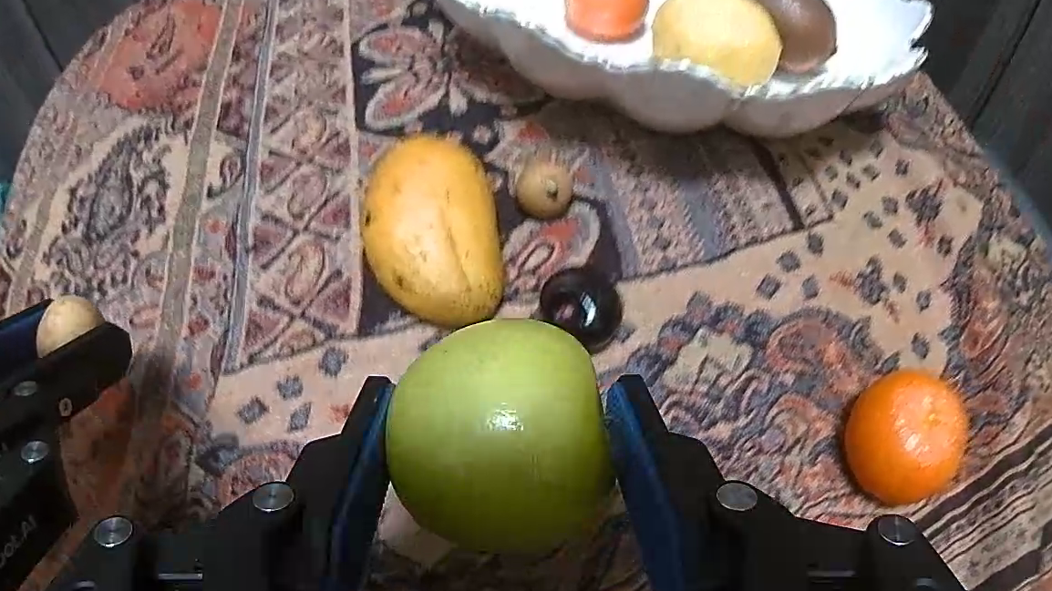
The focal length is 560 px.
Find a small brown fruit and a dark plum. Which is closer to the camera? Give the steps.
Small brown fruit: pixel (544, 187), depth ≈ 21.5 cm
Dark plum: pixel (581, 310), depth ≈ 18.1 cm
Depths: 18.1 < 21.5
Closer: dark plum
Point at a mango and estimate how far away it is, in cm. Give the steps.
Position in the image: (432, 230)
Edge pixels: (363, 242), (498, 221)
Size in the image = √((498 - 363)² + (242 - 221)²) = 137 px
Physical size ≈ 4.9 cm
Depth = focal length · physical size / size in the image = 560 · 4.9 / 137 = 20.0 cm
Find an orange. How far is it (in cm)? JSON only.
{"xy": [906, 435], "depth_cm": 13.4}
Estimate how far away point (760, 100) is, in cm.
18.8
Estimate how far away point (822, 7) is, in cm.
23.9
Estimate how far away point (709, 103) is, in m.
0.192
